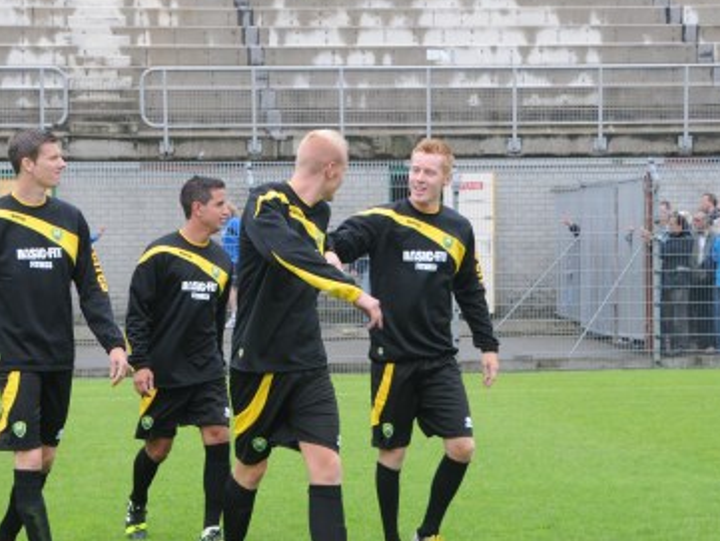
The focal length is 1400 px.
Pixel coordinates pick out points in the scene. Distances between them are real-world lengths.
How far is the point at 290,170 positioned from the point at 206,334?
1175 centimetres

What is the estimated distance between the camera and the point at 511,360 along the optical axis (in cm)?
1869

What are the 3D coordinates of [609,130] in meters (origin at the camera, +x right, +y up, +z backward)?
(4.26, 2.39, -24.14)

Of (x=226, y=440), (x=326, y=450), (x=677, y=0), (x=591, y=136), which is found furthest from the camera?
(x=677, y=0)

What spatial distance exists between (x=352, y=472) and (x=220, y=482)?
2283 millimetres

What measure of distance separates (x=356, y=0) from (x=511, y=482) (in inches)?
786

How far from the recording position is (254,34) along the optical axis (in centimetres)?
2681

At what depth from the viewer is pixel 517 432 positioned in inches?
478

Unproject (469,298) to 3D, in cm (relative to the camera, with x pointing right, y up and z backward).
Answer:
(59, -15, -753)

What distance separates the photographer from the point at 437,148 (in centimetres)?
714

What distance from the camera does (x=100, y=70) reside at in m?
25.4

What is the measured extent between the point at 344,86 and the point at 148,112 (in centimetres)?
348

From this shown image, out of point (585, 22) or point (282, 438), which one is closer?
point (282, 438)

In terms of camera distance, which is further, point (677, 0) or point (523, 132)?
point (677, 0)

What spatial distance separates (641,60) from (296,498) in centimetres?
1953

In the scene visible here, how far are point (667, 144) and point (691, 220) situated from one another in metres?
5.55

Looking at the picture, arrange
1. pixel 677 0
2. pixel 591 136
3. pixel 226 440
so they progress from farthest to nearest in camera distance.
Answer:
pixel 677 0 → pixel 591 136 → pixel 226 440

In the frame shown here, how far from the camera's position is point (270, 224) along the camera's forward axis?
601cm

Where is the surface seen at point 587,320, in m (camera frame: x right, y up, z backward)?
(3.06, -0.67, -19.00)

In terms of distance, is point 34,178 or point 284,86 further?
point 284,86

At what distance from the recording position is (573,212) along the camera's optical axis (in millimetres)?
20102

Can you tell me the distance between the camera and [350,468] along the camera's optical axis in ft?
33.5

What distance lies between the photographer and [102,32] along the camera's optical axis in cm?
2660
